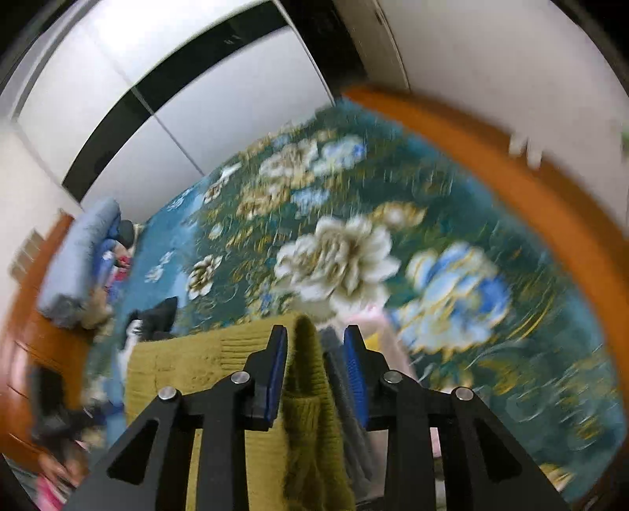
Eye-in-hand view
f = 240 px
camera to the spot at x=346, y=127 distance pls
Use inches.
Answer:
about 33.8 inches
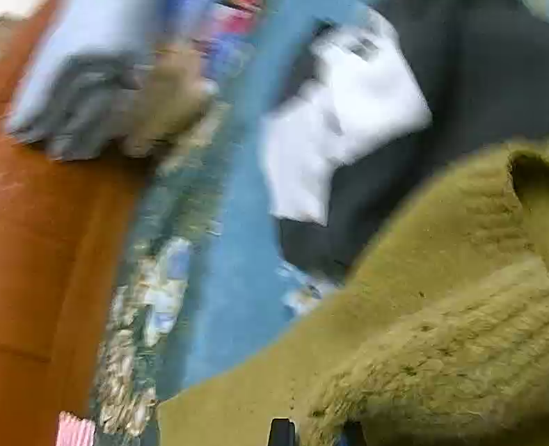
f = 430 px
camera to the spot at x=46, y=146 distance pls
Use inches.
Answer:
about 40.8 inches
